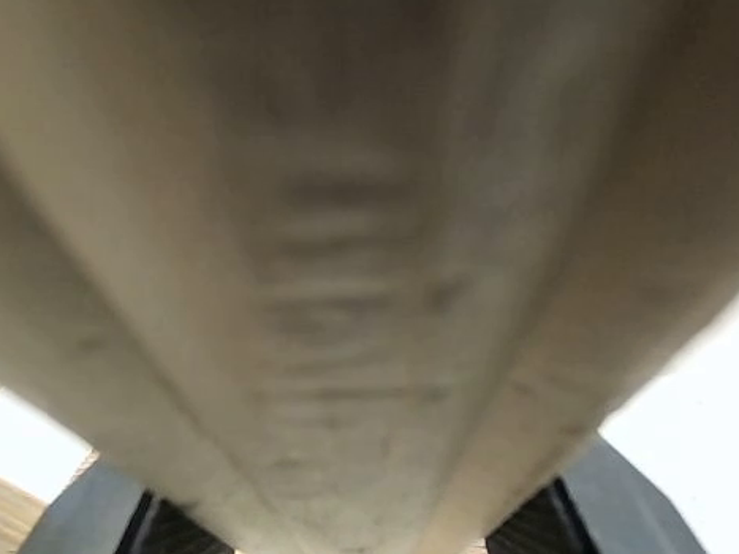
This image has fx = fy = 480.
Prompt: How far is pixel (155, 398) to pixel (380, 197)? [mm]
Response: 30

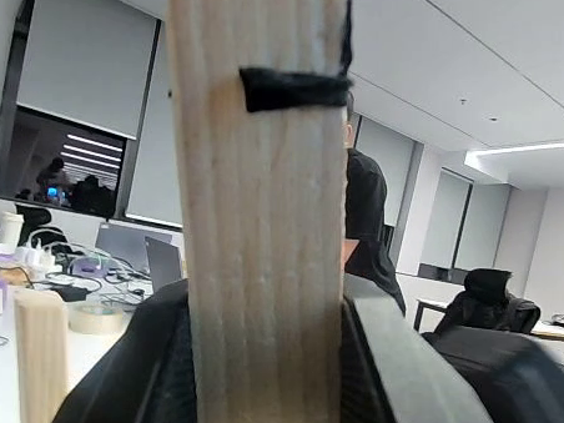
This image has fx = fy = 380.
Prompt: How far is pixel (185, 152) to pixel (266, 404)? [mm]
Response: 52

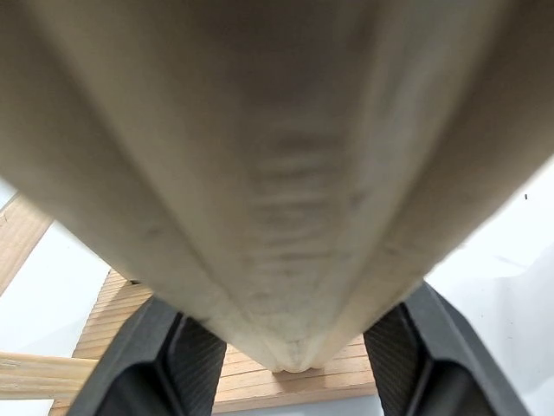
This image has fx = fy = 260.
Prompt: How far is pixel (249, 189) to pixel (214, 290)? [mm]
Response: 26

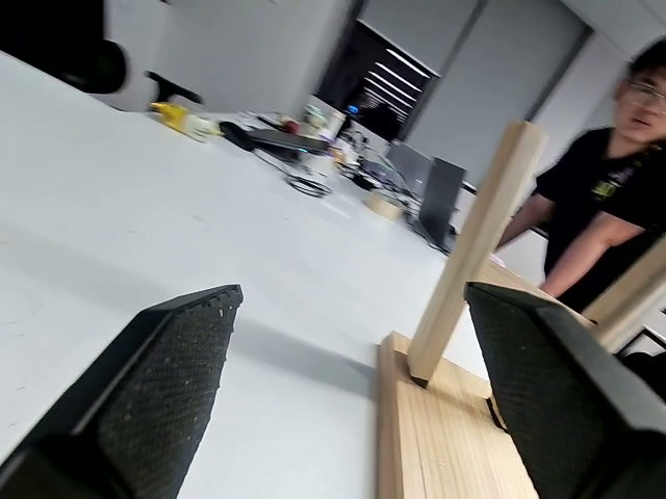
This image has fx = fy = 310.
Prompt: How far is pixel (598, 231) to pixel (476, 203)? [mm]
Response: 893

